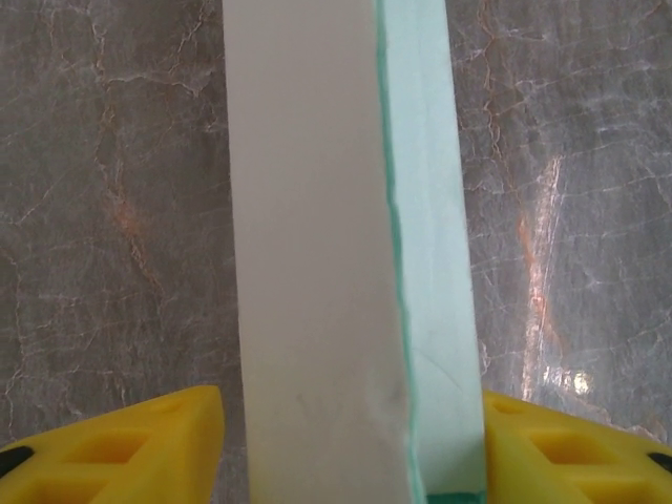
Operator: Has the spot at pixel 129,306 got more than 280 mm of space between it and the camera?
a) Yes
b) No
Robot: b) No
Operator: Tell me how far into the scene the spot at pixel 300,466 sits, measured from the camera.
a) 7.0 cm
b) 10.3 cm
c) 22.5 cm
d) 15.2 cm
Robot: a) 7.0 cm
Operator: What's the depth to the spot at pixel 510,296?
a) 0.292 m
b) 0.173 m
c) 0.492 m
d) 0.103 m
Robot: b) 0.173 m
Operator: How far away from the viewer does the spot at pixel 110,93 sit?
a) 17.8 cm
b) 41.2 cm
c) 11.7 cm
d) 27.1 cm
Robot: a) 17.8 cm
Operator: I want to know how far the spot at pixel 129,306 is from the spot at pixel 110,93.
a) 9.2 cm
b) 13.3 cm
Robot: a) 9.2 cm
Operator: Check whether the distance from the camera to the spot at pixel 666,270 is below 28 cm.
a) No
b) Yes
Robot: b) Yes
